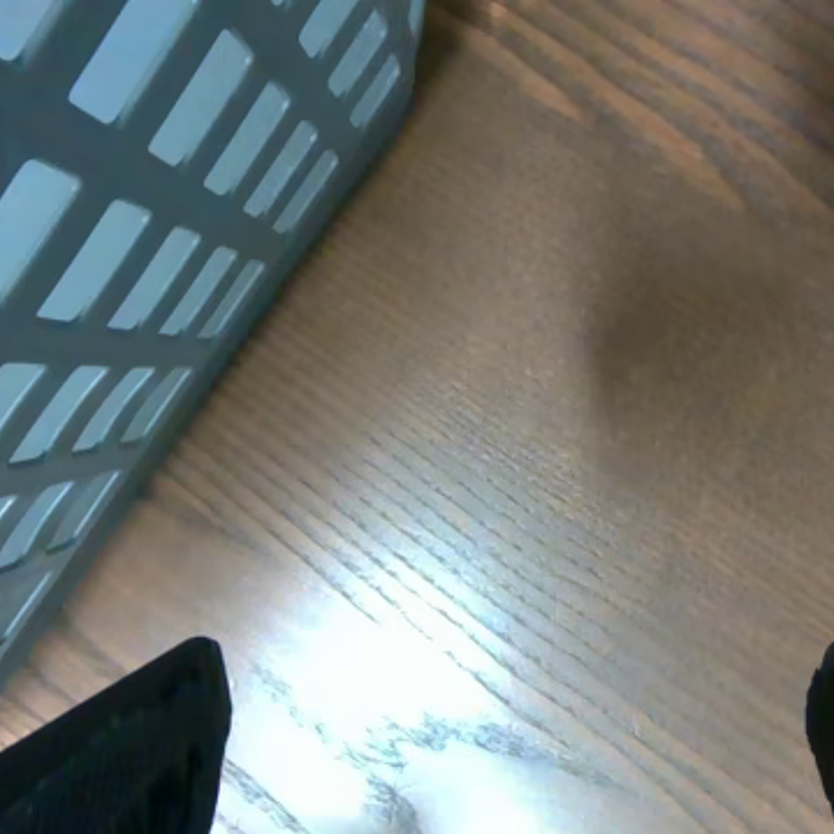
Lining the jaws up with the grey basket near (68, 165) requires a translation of 70 millimeters to the left and 56 millimeters up.
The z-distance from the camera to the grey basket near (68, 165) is 119 millimeters.
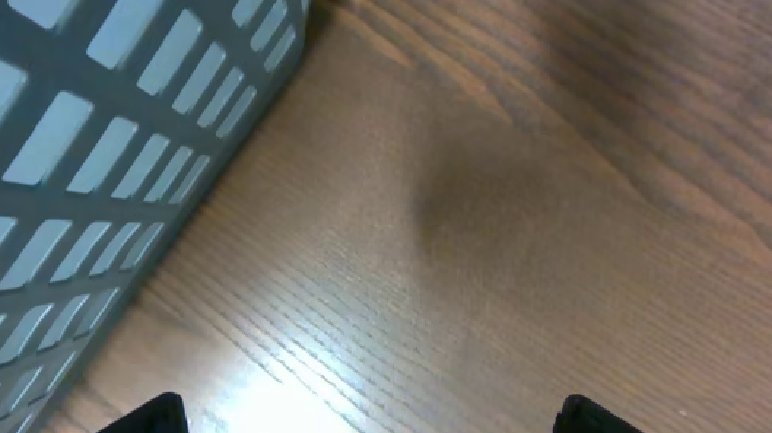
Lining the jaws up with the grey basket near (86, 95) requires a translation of 70 millimeters to the left and 56 millimeters up.
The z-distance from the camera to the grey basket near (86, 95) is 119 millimeters.
